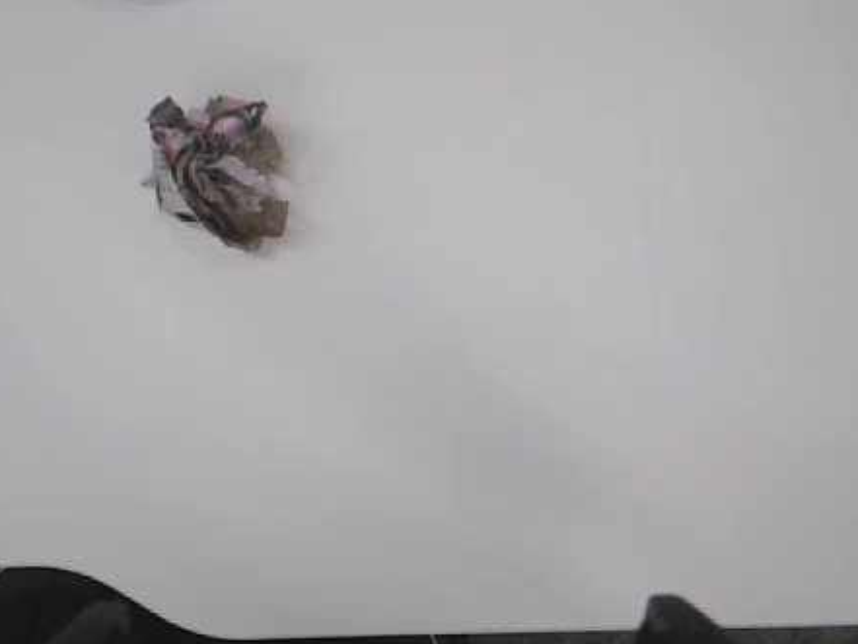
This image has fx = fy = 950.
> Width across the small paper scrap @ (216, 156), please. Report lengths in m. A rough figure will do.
0.04m
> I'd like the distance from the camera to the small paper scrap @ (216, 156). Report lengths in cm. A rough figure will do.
27cm
